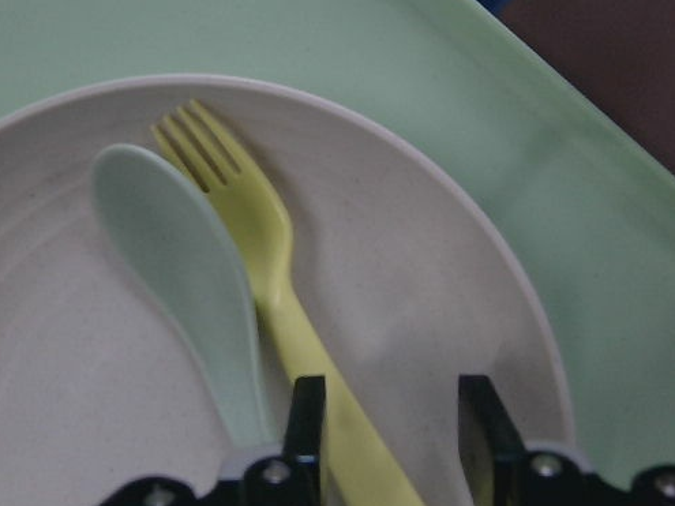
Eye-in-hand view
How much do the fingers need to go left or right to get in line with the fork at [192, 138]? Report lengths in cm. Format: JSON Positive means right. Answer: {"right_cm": -5.6}
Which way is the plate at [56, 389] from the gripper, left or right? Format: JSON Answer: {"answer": "left"}
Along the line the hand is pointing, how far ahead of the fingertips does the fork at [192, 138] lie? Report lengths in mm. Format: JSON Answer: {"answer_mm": 28}
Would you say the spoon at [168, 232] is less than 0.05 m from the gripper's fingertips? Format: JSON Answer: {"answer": false}
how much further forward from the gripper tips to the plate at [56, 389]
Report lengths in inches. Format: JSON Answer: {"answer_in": 1.0}
